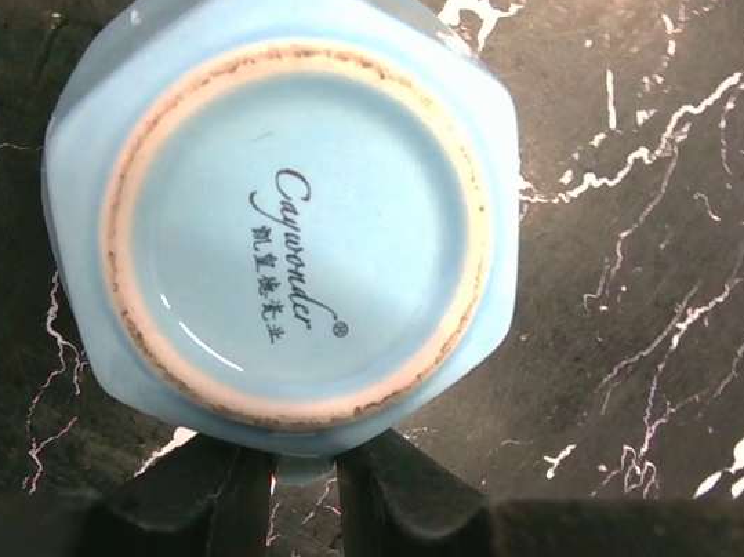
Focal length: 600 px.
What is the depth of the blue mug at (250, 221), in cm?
7.3
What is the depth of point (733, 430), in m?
0.23
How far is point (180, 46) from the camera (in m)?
0.06
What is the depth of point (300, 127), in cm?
6.6
